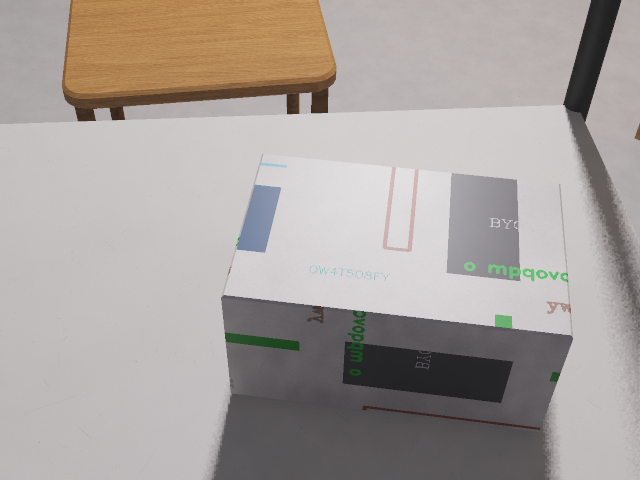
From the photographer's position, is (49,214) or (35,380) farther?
(49,214)

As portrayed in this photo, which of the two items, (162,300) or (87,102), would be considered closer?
(162,300)

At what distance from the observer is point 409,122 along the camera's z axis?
461 millimetres

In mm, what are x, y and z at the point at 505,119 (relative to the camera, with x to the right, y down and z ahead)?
(100, -65, 464)

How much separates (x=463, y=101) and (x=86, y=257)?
5.915ft

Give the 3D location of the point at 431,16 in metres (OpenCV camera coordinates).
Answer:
(0.306, -0.614, 2.365)

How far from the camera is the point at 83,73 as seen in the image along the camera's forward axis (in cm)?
137.4

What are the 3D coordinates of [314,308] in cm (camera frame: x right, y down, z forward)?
(-0.2, 2.3, 29.4)

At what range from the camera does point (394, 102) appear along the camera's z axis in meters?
2.09

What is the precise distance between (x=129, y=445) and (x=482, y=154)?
0.757 feet

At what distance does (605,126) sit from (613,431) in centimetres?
183.2

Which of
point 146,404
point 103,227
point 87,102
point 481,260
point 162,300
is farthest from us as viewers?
point 87,102

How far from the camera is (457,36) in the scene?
229.8 cm

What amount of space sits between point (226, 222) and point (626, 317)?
0.18m

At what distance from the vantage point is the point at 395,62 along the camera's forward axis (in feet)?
7.25

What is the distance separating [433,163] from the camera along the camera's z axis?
1.436ft

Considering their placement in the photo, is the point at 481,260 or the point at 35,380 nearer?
the point at 481,260

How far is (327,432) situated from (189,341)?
7.1 centimetres

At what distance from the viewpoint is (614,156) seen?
6.440 ft

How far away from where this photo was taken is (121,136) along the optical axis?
44.9cm

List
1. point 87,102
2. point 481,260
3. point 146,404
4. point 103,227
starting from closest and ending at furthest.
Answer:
point 481,260 → point 146,404 → point 103,227 → point 87,102

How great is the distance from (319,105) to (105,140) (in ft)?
3.26

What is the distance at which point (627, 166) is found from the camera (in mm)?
1939
